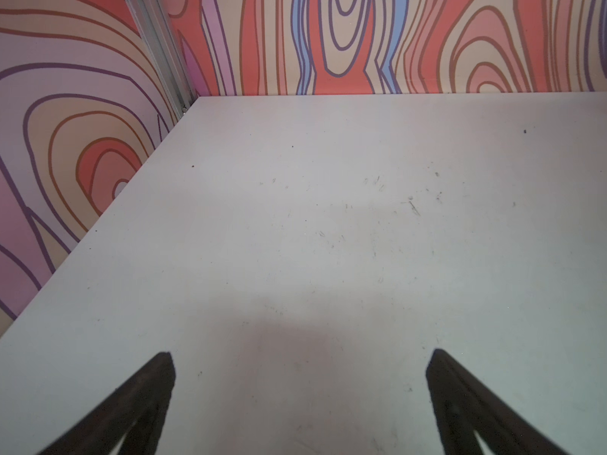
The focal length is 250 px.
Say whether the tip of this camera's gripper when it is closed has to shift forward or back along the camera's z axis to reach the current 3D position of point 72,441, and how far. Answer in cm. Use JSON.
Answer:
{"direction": "back", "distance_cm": 3.3}

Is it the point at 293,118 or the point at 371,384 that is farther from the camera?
the point at 293,118

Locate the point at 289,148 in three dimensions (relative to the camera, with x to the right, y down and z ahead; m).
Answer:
(-0.017, -0.088, 0.302)

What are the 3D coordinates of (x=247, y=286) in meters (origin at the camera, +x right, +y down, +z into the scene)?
(-0.044, 0.042, 0.196)

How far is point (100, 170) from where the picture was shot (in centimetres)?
31.7

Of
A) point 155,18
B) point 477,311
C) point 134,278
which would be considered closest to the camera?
point 477,311

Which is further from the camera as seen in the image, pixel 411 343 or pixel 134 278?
pixel 134 278

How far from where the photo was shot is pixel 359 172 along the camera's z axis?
0.873 feet

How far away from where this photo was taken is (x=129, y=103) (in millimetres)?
349

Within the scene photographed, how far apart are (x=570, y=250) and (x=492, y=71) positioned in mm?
283

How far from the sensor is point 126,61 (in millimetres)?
340

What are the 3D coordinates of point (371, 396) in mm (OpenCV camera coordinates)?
(39, 90, 148)

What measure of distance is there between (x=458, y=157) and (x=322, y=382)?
0.246 m

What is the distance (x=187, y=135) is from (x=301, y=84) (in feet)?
0.648

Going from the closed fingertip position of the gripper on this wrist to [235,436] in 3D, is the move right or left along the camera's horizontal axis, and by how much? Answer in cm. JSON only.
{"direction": "left", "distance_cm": 3.4}

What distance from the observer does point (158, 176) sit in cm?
28.9

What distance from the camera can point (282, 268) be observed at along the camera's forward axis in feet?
0.669

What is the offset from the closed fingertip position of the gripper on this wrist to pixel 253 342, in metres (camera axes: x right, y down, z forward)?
(-0.030, 0.023, 0.076)

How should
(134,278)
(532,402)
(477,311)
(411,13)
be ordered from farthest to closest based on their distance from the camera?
(411,13) → (134,278) → (477,311) → (532,402)

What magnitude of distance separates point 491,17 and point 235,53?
0.350 m

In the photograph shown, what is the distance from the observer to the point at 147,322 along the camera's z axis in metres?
0.185

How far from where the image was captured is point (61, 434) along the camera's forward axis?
0.485 ft

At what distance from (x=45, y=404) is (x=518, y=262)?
33.3 centimetres

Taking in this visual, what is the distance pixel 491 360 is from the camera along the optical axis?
6.12 inches

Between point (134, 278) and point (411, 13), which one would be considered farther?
point (411, 13)

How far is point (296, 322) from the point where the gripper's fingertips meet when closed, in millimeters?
83

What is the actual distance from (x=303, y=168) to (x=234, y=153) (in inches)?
3.58
